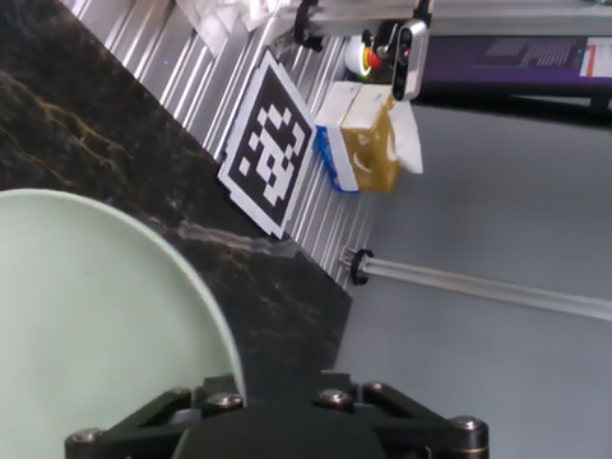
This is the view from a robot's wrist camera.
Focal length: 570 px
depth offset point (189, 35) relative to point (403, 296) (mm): -628
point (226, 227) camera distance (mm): 654
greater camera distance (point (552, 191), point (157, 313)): point (552, 191)
